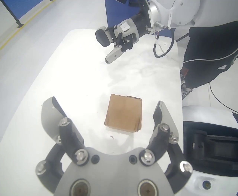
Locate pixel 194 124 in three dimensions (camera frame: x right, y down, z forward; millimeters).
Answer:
(547, 186, 589)

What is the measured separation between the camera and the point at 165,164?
0.230m

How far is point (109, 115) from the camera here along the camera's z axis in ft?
0.691

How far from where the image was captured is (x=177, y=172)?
2.38 inches

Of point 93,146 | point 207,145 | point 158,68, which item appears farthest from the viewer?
point 207,145

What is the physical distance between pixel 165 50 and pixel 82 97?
1.367 ft

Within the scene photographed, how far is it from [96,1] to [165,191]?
337.7 centimetres

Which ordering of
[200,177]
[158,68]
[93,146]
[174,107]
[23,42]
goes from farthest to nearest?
[23,42], [200,177], [158,68], [174,107], [93,146]

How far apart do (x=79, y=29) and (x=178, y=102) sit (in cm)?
62.9

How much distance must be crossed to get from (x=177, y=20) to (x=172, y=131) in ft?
0.906

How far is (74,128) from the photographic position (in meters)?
0.082

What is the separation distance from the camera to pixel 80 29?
50.0cm

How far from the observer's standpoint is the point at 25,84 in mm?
1215

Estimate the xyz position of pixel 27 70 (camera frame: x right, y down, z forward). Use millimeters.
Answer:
(-1401, -437, 1323)

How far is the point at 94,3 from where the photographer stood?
6.937 ft

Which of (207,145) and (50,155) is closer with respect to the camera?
(50,155)

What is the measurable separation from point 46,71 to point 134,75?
39.0cm

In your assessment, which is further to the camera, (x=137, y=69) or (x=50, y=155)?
(x=137, y=69)

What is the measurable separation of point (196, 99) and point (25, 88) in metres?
2.221

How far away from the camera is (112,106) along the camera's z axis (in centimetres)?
21.8

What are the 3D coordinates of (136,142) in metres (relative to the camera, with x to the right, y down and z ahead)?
(0.061, 0.129, 0.259)

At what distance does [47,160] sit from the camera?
6.8 centimetres

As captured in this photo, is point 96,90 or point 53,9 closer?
point 96,90
